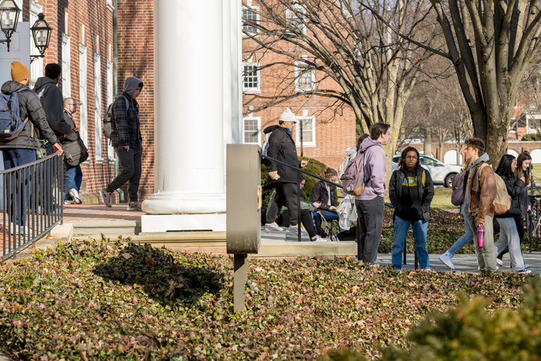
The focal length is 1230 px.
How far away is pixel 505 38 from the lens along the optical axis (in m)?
21.6

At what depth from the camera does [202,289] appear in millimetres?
11687

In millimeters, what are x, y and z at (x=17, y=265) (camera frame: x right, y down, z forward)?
(-2354, 786, 11445)

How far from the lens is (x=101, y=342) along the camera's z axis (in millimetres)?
8242

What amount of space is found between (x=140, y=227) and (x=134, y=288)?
2915 millimetres

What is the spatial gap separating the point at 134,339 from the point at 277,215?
9690 millimetres

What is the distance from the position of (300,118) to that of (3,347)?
60.7 meters

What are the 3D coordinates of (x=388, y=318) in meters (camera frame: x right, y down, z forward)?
(1.09, 1.27, 11.33)

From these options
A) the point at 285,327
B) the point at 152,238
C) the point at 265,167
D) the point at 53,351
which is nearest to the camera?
the point at 53,351

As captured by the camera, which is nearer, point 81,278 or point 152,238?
point 81,278

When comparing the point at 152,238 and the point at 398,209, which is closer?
the point at 152,238

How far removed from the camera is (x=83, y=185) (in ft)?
99.0

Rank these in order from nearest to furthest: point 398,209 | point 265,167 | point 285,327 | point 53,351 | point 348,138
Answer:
1. point 53,351
2. point 285,327
3. point 398,209
4. point 265,167
5. point 348,138

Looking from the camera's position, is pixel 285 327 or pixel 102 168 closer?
pixel 285 327

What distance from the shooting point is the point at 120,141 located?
17266 millimetres

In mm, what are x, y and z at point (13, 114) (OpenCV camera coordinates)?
(-2723, -694, 13031)

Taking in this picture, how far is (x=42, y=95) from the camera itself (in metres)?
15.8

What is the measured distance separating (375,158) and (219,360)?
20.9 ft

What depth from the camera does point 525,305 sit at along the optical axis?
410 centimetres

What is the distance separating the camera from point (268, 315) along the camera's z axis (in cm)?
1052

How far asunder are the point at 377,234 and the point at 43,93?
15.5 ft

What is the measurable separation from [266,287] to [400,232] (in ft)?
15.9

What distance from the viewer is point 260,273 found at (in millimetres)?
12898
